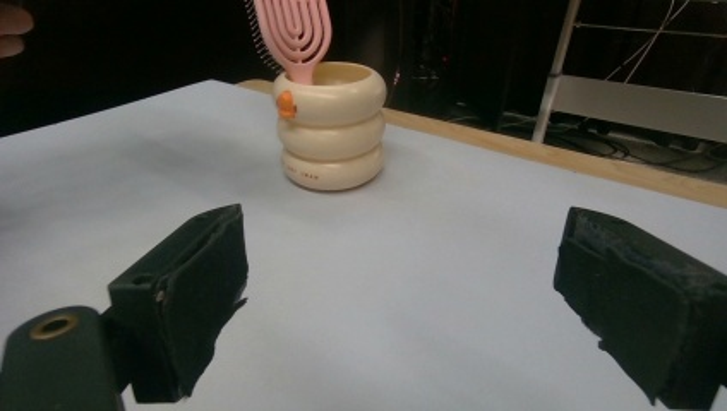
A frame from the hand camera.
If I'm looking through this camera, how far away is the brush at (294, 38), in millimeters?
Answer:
321mm
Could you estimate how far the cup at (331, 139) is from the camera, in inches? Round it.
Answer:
13in
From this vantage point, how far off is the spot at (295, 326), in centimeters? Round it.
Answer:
23cm
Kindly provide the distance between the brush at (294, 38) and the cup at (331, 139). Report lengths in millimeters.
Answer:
94mm
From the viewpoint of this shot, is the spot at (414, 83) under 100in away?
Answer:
yes
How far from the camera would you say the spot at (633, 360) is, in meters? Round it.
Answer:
0.07m
